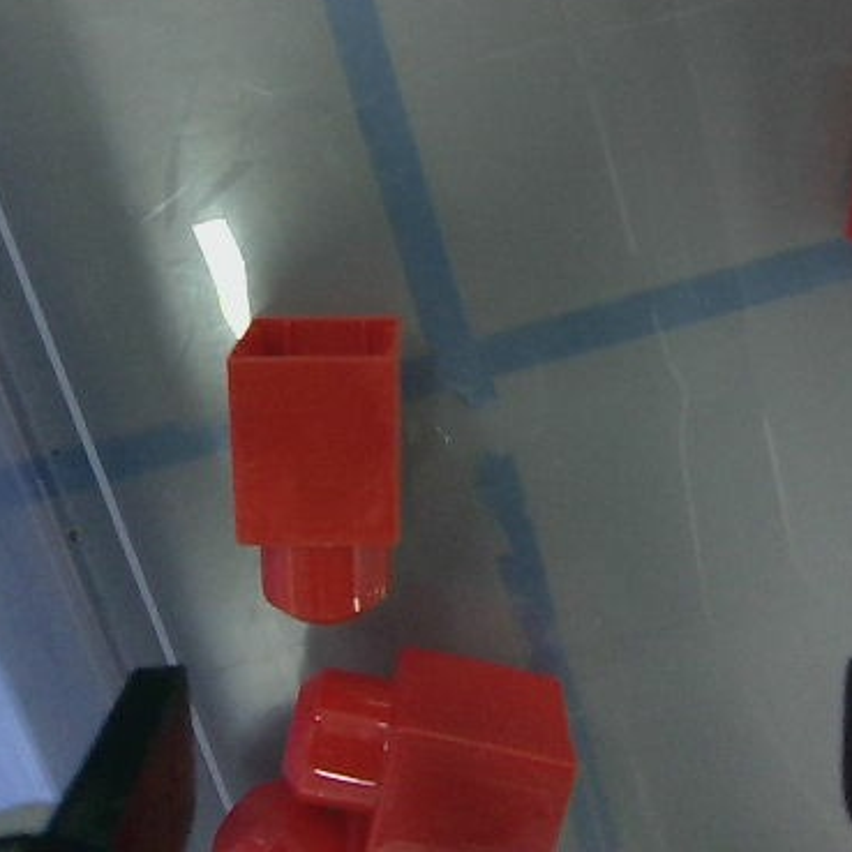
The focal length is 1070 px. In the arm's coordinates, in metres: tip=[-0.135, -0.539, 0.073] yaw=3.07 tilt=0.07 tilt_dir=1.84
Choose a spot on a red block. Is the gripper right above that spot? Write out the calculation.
Red block: pixel (432, 749)
Going straight down, the gripper lands at: (476, 498)
Gap right in the image: about -0.011 m
Gap up in the image: about -0.039 m
Image right, in the arm's axes = (cos(yaw), sin(yaw)) = (cos(3.07), sin(3.07)) = (-0.997, 0.072)
Image up, in the arm's axes = (-sin(yaw), cos(yaw)) = (-0.072, -0.997)
Move = gap right * image right + gap up * image up = -0.011 * (-0.997, 0.072) + (-0.039) * (-0.072, -0.997) = (0.014, 0.038) m
Target = tip + move = (-0.135, -0.539) + (0.014, 0.038) = (-0.121, -0.501) m
Length of the move = sqrt(0.014^2 + 0.038^2) = 0.040 m
Lined up (within 0.02 m)? 0.040 >= 0.02, so no
